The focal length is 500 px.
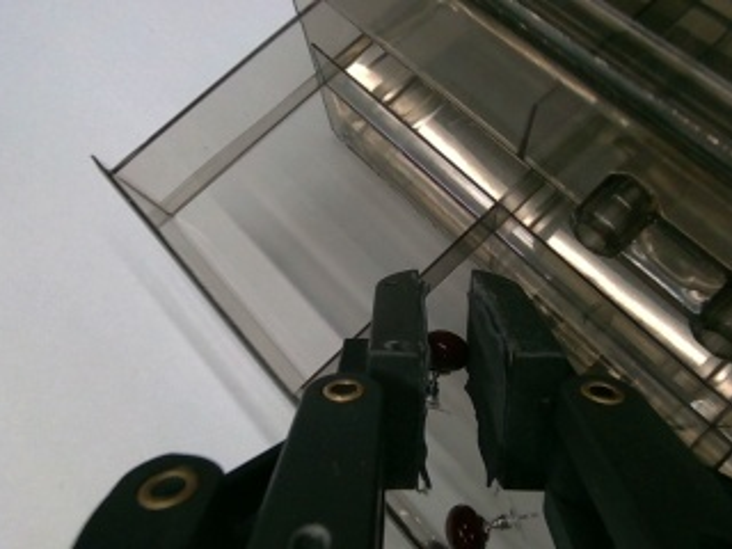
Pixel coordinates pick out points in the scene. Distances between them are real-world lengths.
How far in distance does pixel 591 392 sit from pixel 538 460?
0.014m

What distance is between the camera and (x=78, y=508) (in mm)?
163

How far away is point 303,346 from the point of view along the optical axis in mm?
170

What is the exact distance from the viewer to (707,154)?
0.212 feet

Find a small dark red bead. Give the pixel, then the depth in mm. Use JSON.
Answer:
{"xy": [447, 348], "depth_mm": 92}

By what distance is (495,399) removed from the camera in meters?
0.078

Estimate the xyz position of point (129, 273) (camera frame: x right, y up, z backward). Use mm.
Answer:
(-87, 0, -189)

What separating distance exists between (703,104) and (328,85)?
0.378ft

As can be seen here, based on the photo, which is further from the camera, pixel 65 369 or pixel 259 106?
pixel 65 369

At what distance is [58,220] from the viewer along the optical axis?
201 mm

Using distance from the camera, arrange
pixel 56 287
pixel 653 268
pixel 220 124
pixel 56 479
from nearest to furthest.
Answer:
pixel 653 268, pixel 220 124, pixel 56 479, pixel 56 287

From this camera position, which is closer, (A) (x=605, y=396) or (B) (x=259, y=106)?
(A) (x=605, y=396)

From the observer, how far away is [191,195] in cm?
15.0

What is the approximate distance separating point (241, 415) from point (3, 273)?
0.370ft

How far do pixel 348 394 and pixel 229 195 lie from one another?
0.466 feet

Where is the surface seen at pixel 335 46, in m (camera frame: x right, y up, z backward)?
(-0.009, 0.066, -0.143)

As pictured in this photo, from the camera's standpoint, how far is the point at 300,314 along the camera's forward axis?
173 millimetres

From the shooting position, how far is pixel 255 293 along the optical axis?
0.178 meters
